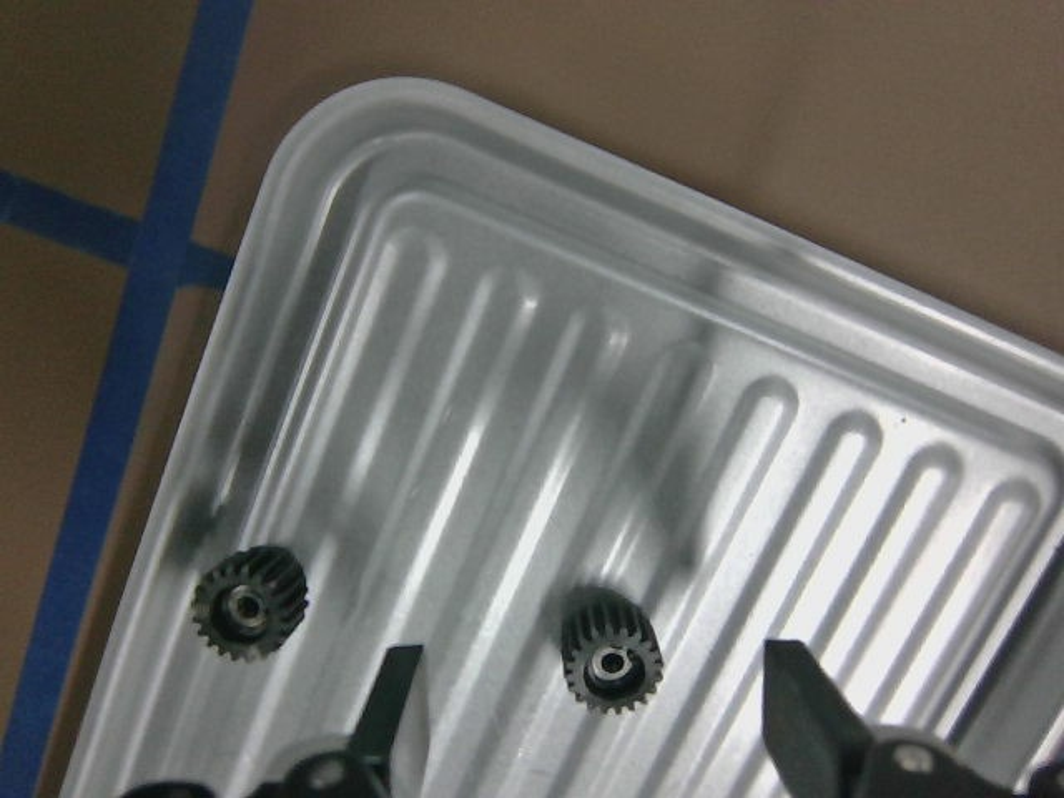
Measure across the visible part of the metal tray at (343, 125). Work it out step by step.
Physical span ~ 19.0 cm
Opposite edges: (183, 417), (977, 684)
Apparent span = sqrt((977 - 183)**2 + (684 - 417)**2) = 838 px
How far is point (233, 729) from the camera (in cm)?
17.9
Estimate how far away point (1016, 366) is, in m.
0.166
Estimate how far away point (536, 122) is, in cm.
15.1
